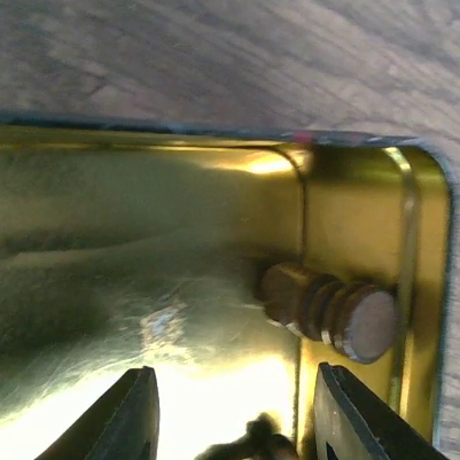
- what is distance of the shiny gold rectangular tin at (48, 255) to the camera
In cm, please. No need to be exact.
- 10 centimetres.
